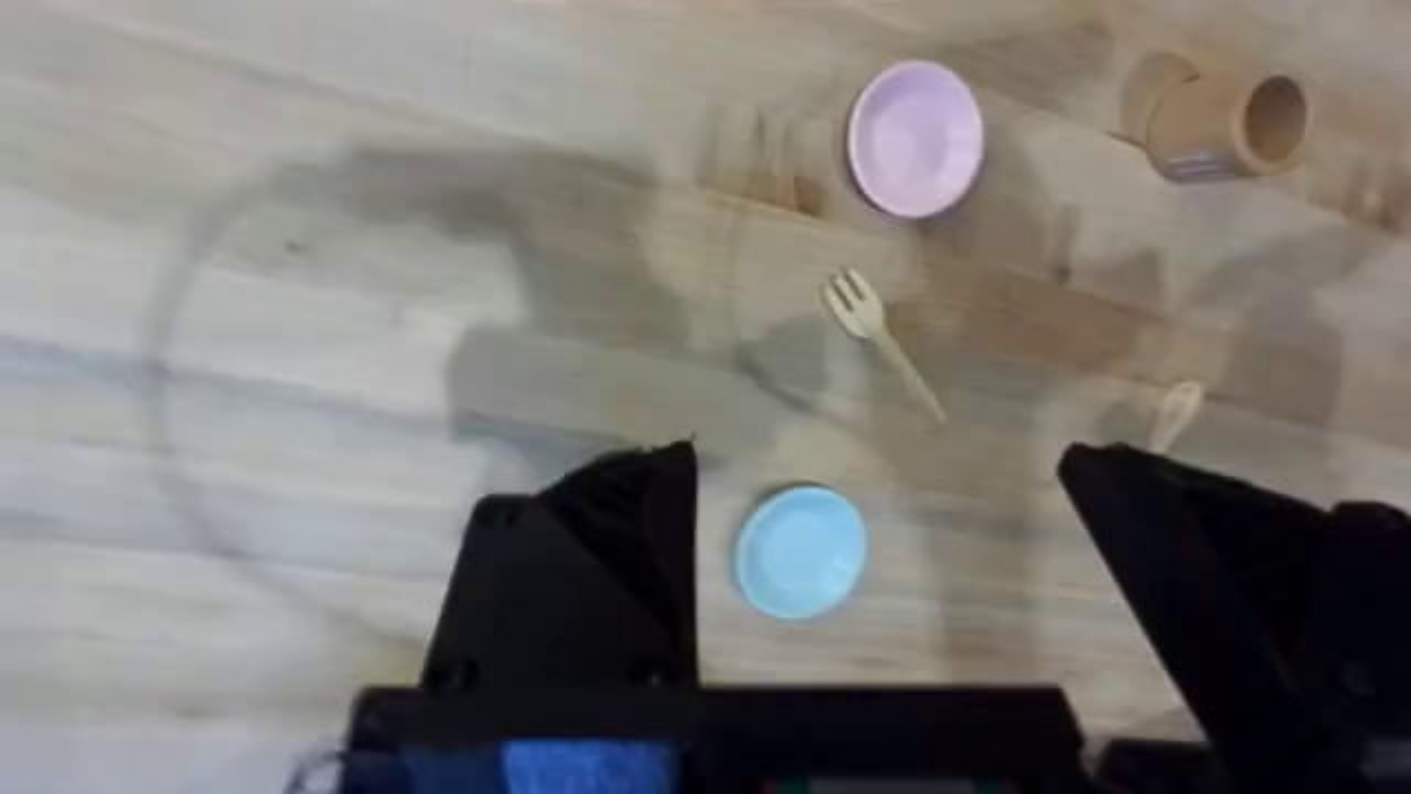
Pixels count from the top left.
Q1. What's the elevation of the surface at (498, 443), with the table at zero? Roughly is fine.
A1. approx. 0 centimetres

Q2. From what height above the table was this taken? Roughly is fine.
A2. approx. 41 centimetres

